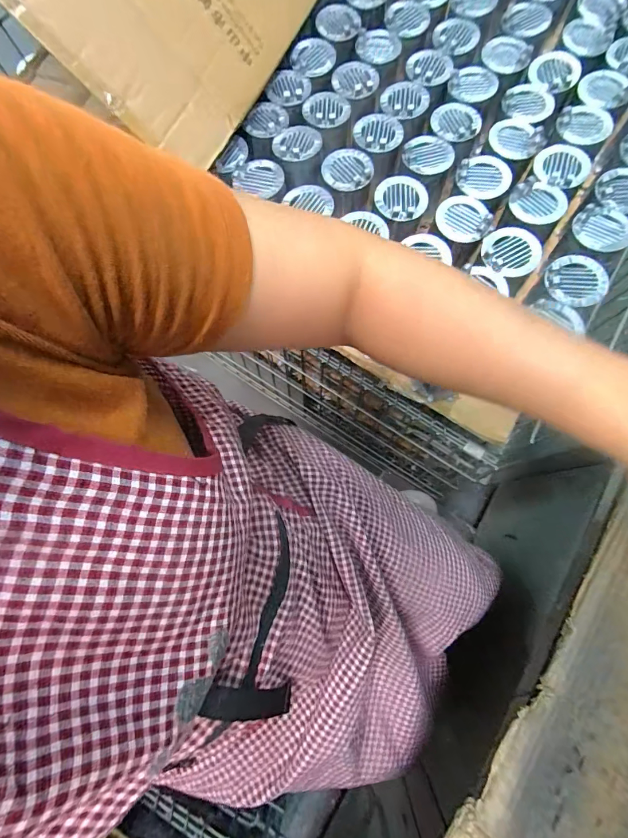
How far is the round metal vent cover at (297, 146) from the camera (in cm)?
64.7
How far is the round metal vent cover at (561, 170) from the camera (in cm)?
59.9
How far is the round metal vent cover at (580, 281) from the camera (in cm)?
54.7
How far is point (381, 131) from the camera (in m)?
0.64
